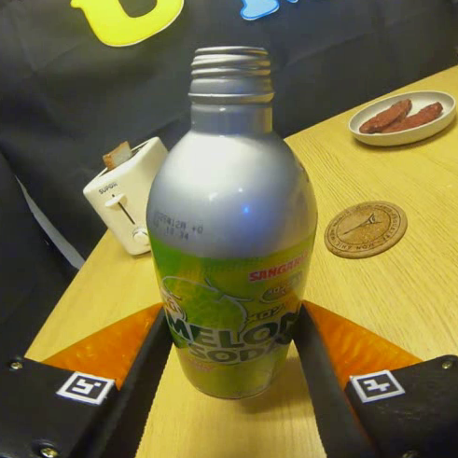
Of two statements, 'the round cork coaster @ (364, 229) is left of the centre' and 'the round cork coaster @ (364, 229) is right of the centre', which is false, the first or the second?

The first.

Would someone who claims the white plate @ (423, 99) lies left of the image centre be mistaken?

Yes.

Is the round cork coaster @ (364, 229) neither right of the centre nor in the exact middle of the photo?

No.

